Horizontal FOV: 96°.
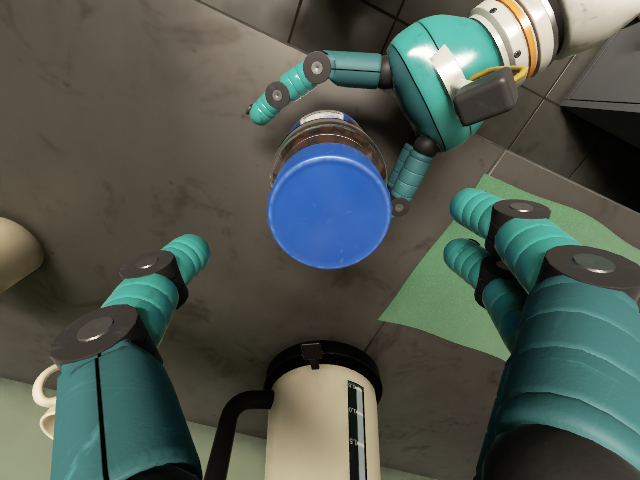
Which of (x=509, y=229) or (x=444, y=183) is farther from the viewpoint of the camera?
(x=444, y=183)

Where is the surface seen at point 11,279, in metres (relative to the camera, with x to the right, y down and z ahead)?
(-0.337, 0.043, 0.316)

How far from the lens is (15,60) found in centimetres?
25.9

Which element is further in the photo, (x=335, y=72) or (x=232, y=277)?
(x=232, y=277)

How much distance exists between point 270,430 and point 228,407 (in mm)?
60

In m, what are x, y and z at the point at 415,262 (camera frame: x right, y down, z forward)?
(0.117, 0.028, 0.355)

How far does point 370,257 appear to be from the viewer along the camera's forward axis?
0.352 m

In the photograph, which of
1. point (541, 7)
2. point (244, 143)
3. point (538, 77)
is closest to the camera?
point (541, 7)

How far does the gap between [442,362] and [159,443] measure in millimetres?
467

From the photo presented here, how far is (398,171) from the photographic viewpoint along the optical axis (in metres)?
0.250

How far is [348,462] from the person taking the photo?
1.006 ft

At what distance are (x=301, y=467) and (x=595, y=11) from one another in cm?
42.6

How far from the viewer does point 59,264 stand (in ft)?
1.188

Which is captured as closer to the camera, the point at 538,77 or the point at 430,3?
the point at 430,3

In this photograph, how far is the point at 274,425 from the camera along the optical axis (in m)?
0.359

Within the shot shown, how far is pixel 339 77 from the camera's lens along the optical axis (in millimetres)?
204

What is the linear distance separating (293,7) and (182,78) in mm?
886

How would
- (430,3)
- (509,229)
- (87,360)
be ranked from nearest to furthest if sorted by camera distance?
1. (87,360)
2. (509,229)
3. (430,3)

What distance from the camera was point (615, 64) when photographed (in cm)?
89.4

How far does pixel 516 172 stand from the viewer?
302 millimetres

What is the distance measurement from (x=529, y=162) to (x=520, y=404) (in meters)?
0.331

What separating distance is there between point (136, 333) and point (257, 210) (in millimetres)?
256

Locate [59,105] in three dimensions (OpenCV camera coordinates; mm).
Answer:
(-248, -128, 276)
